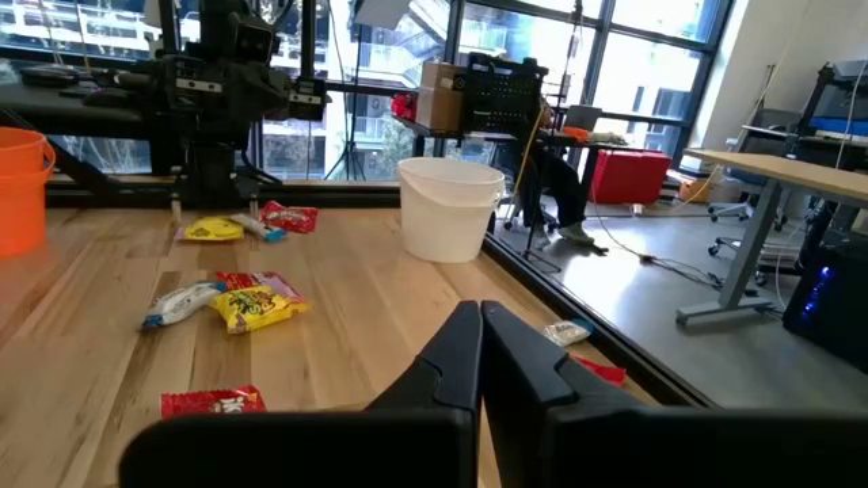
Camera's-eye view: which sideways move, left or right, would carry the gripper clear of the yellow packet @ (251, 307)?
right
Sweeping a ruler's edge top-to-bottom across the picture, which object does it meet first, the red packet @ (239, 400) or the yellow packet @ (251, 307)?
the yellow packet
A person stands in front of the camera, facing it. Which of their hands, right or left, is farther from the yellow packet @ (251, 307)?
left
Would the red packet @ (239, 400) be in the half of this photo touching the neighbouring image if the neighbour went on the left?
yes
